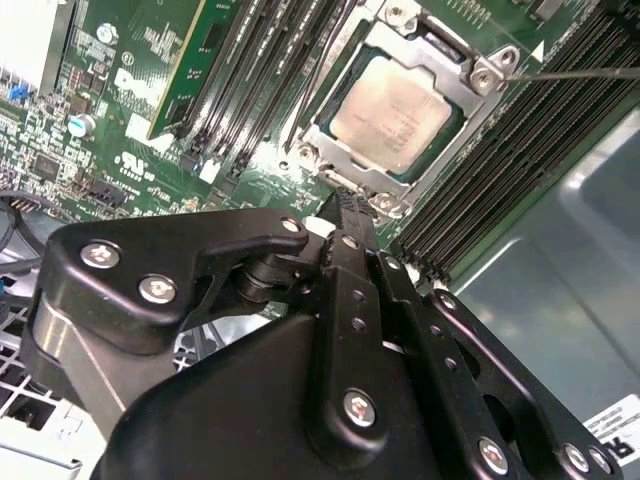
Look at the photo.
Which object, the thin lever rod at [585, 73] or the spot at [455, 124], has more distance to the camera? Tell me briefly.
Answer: The spot at [455, 124] lies farther out.
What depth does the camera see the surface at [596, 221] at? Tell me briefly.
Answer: Its depth is about 170 mm.
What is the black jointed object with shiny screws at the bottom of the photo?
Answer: It is a robotic hand or gripper.
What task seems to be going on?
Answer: Working on a computer motherboard
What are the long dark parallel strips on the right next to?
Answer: They are next to the metal frame that holds the processor.
